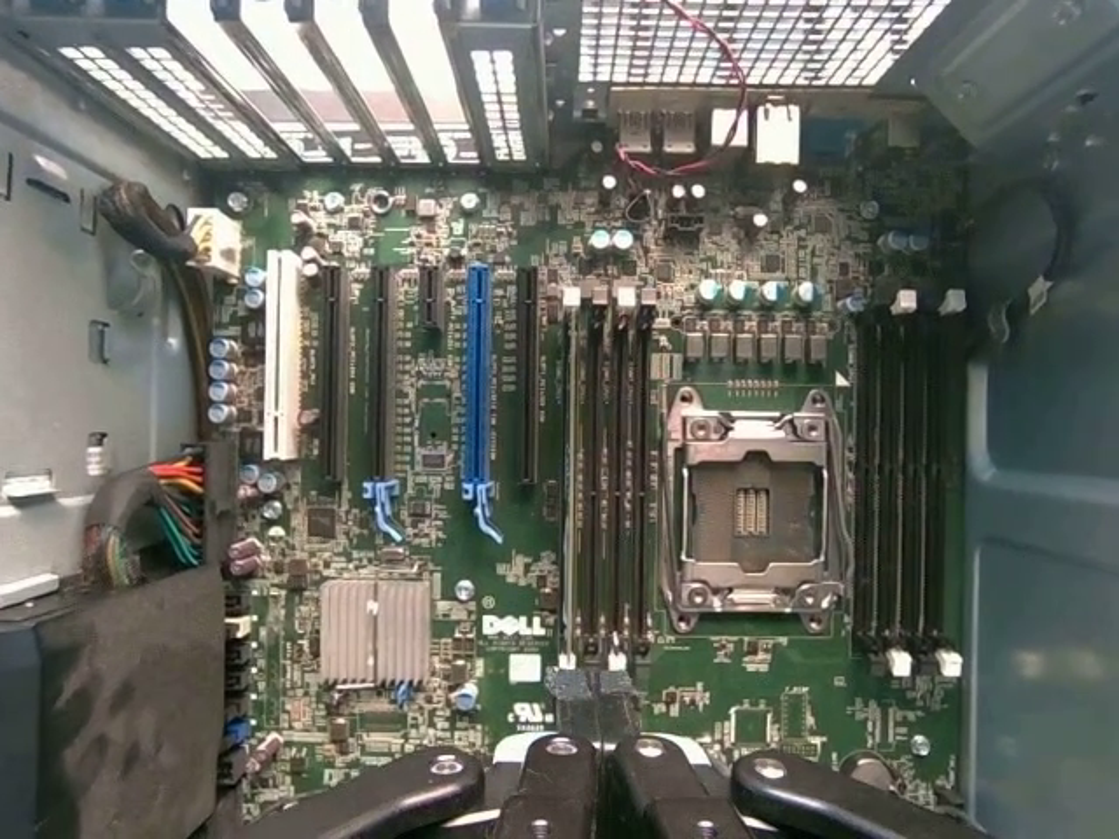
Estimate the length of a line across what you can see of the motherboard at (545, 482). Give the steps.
True size ≈ 30.4 cm
Endpoints: (239, 488), (956, 475)
Size in the image = √((956 - 239)² + (488 - 475)²) = 717 px
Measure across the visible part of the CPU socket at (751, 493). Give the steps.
True size ≈ 8.4 cm
Endpoints: (751, 411), (751, 612)
Size in the image = 612 - 411 = 201 px
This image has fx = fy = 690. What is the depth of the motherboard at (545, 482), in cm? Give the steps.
Depth = focal length · true size / size in the image = 690 · 30.4 / 717 = 29.3 cm
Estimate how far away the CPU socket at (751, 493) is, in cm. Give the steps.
Depth = focal length · true size / size in the image = 690 · 8.4 / 201 = 28.8 cm
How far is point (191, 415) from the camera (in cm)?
29.2
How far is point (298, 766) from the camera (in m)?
0.292
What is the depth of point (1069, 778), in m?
0.236
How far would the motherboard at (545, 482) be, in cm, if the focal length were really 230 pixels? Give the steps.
Depth = focal length · true size / size in the image = 230 · 30.4 / 717 = 9.8 cm
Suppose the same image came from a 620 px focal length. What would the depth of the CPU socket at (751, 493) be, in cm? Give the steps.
Depth = focal length · true size / size in the image = 620 · 8.4 / 201 = 25.9 cm
